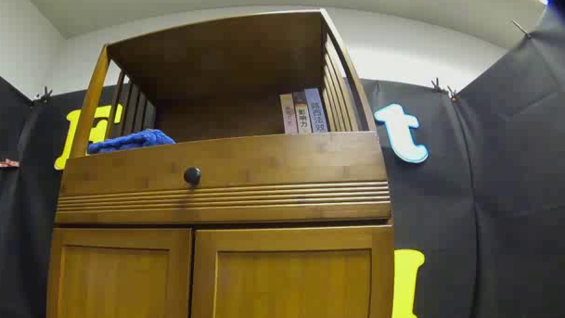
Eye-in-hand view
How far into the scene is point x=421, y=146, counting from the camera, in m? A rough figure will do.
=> 1.01 m.
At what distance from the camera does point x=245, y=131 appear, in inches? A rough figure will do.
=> 36 in.
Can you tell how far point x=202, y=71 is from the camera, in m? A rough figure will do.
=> 0.84 m.
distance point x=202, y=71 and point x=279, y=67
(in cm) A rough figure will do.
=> 23 cm.
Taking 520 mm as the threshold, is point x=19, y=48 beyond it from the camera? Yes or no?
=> Yes.
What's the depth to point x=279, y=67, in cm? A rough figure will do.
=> 85 cm.
